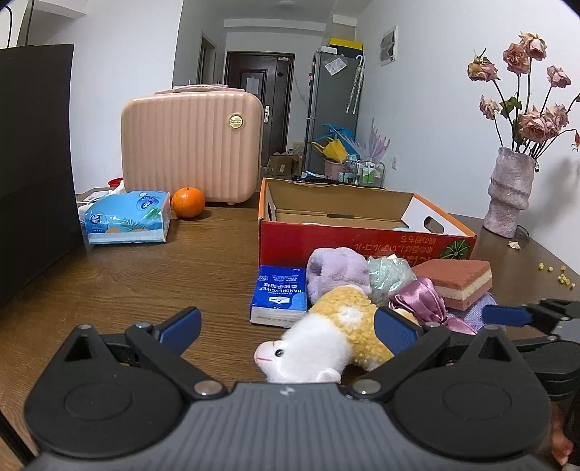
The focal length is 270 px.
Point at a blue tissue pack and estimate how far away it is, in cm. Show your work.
Location: (278, 301)
Edge pixels: (253, 294), (306, 298)
Size in the image = sqrt((306 - 253)**2 + (298 - 294)**2) = 53 px
Real size ~ 5.1 cm
Distance = focal length * real size / size in the image = 270 * 5.1 / 53 = 26.0 cm
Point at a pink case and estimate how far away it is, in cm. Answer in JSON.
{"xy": [198, 136], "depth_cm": 47.7}
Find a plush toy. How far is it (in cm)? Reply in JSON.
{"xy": [335, 336], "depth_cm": 18.7}
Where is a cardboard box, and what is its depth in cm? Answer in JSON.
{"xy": [286, 228], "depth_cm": 31.3}
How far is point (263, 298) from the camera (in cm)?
25.4
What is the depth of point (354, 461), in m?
0.036
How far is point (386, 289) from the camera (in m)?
0.254
